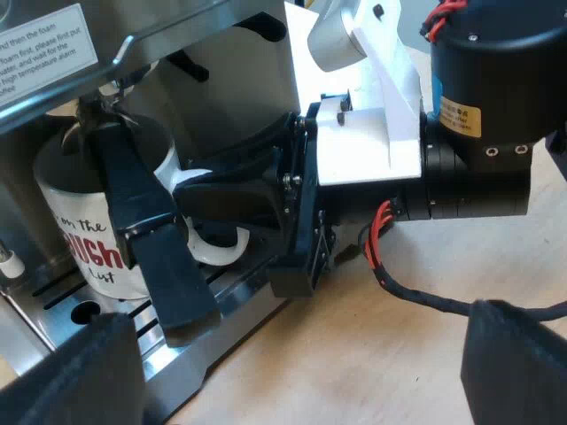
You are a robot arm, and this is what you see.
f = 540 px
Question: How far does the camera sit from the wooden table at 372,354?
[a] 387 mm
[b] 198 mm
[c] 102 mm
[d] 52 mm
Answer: [a]

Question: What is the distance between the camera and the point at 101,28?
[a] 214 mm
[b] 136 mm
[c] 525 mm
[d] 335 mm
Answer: [a]

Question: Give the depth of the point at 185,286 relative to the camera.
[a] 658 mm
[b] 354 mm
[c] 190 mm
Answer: [c]

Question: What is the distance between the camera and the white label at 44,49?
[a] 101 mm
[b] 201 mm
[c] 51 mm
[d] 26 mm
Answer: [b]

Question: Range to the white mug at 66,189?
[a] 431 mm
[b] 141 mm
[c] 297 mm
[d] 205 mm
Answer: [c]

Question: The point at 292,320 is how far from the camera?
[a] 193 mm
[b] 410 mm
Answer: [b]

